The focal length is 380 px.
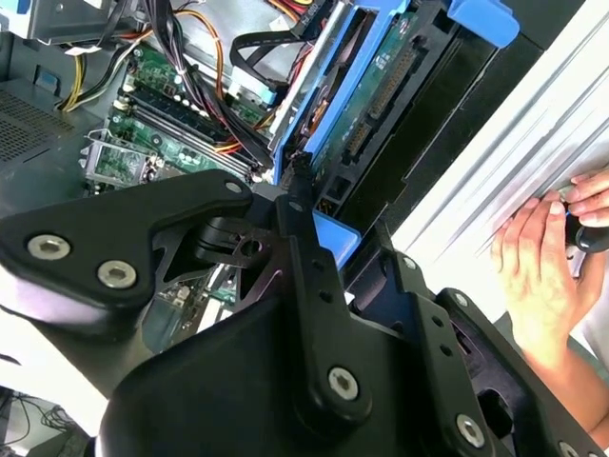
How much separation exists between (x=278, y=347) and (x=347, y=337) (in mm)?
14

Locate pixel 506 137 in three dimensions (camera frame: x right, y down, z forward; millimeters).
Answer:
(210, -92, 387)

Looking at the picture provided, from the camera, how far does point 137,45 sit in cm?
34.7

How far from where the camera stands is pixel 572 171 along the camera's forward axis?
401mm

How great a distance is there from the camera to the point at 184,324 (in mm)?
436

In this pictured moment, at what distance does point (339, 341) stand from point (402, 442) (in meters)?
0.02

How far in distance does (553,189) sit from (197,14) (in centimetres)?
40.4

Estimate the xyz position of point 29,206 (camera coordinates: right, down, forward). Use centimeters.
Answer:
(-24.3, -1.8, 33.3)

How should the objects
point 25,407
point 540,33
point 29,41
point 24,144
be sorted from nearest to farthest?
point 540,33, point 24,144, point 29,41, point 25,407

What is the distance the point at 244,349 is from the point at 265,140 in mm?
270

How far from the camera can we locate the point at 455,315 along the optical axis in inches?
4.34

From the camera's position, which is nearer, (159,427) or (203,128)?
(159,427)

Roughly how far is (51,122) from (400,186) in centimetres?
35.4

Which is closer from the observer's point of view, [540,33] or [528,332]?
[540,33]

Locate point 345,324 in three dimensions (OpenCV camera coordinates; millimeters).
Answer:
(9, 20, 77)

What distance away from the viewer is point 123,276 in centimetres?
6.7

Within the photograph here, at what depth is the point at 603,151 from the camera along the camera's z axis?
0.39 metres

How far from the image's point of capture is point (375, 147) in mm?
127

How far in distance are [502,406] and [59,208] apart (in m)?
0.11

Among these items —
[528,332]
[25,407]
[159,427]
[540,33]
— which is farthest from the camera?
[25,407]

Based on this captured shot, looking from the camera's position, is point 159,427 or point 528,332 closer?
point 159,427

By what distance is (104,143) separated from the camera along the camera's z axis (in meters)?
0.38

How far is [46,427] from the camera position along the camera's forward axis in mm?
1973
